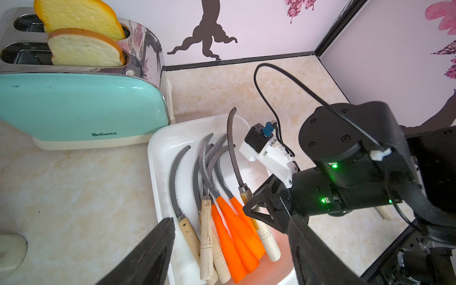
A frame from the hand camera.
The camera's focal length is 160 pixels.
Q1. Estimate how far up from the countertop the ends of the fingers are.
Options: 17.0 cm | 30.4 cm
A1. 30.4 cm

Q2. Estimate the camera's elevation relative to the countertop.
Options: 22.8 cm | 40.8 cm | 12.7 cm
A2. 40.8 cm

